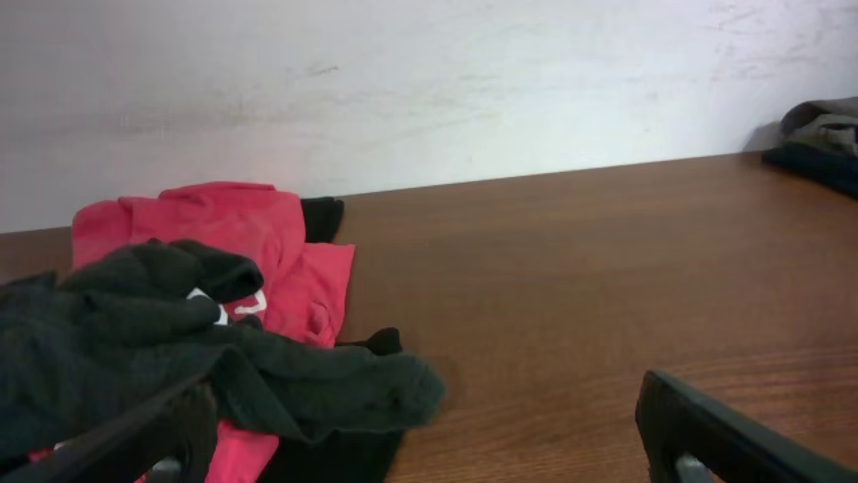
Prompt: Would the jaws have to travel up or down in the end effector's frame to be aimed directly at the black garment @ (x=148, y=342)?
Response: down

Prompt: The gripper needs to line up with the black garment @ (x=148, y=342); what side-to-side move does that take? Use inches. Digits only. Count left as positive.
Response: +6.3

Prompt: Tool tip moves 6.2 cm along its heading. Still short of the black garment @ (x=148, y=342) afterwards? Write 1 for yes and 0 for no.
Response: 1

